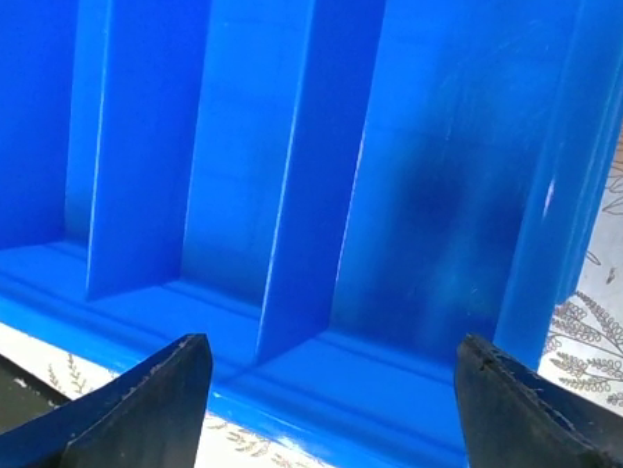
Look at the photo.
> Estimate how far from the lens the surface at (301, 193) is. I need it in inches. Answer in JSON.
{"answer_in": 8.5}
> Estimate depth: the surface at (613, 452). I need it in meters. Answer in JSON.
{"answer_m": 0.072}
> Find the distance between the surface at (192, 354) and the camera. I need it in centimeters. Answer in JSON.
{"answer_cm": 13.2}
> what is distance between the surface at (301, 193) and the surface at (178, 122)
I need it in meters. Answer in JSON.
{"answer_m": 0.085}
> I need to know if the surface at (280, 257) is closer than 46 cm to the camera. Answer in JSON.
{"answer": true}
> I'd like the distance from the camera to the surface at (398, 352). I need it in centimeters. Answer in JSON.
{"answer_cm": 24.0}
